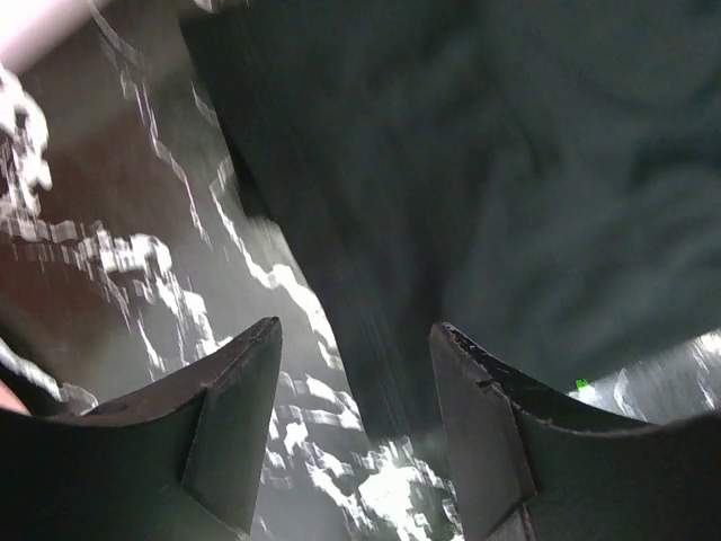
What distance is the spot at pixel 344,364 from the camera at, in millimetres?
approximately 245 mm
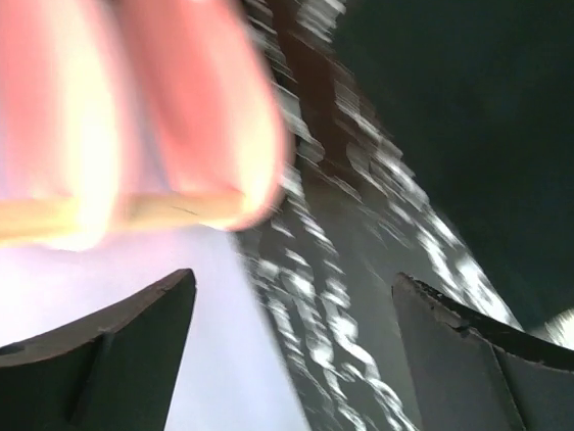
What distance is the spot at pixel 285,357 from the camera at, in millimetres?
approximately 435 mm
